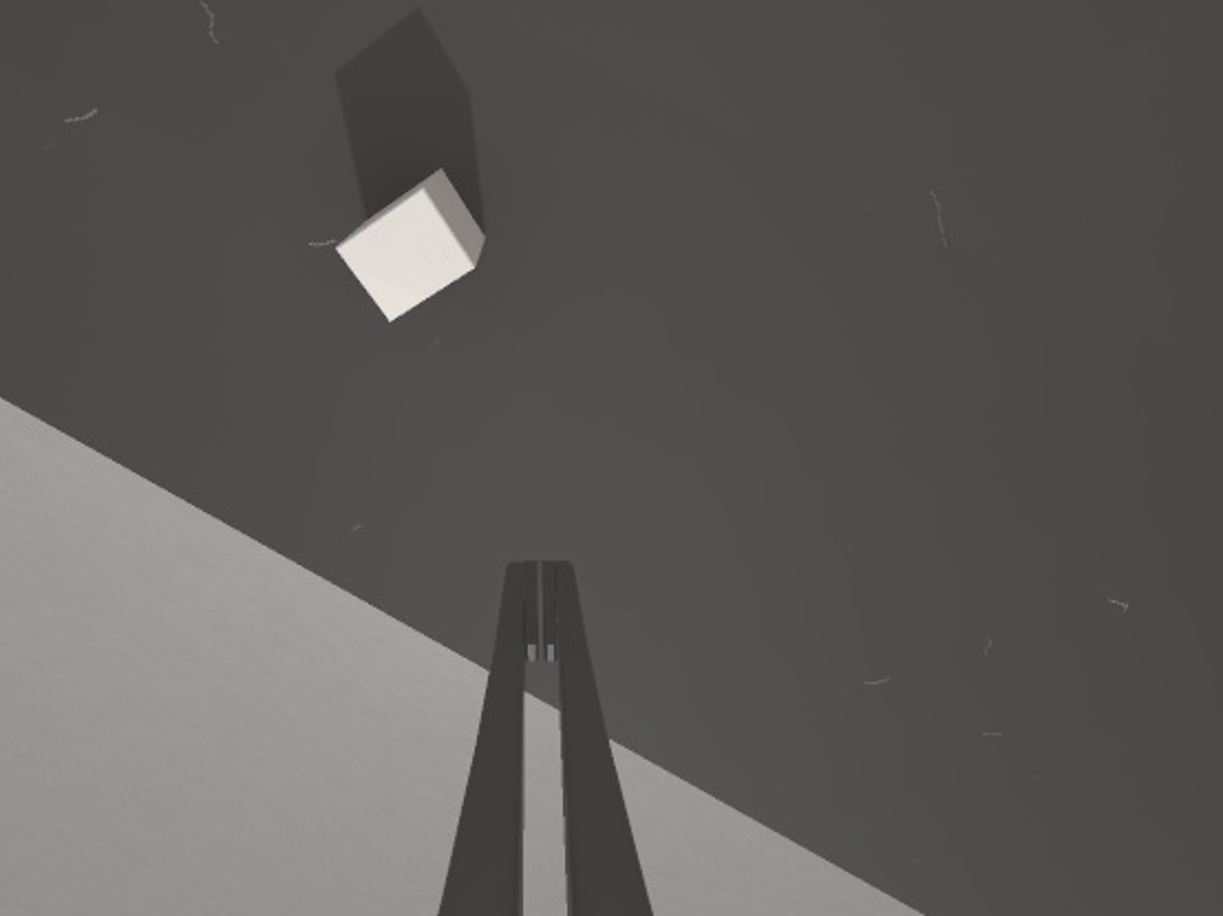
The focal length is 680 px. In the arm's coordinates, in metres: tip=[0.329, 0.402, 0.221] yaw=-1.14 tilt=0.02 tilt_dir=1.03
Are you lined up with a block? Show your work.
Block: at (413, 246)
Where the gripper would land: (541, 297)
Gap right in the picture ≈ -0.035 m
Gap up in the picture ≈ 0.026 m
Picture right, in the arm's axes = (cos(yaw), sin(yaw)) = (cos(-1.14), sin(-1.14)) = (0.418, -0.909)
Picture up, in the arm's axes = (-sin(yaw), cos(yaw)) = (0.909, 0.418)
Move = gap right × picture right + gap up × picture up = -0.035 × (0.418, -0.909) + 0.026 × (0.909, 0.418) = (0.009, 0.043) m
Goal = tip + move = (0.329, 0.402) + (0.009, 0.043) = (0.338, 0.445) m
Length of the move = √(0.009² + 0.043²) = 0.044 m
Lined up (within 0.02 m)? 0.044 ≥ 0.02, so no
